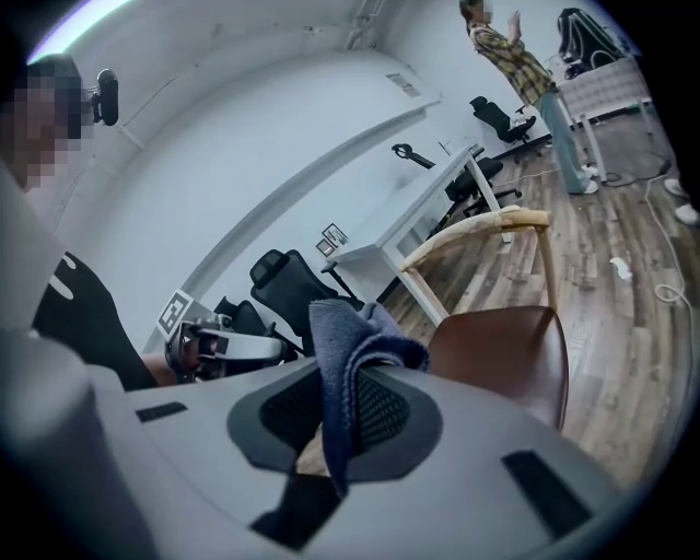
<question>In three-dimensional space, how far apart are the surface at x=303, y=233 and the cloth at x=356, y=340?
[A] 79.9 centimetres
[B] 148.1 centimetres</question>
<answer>[B]</answer>
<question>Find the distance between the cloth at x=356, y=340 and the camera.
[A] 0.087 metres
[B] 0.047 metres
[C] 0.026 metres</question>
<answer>[A]</answer>
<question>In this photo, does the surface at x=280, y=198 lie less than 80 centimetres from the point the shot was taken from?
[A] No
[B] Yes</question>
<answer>[A]</answer>
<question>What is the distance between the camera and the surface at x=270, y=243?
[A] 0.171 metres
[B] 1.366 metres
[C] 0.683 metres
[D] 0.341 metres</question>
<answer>[B]</answer>
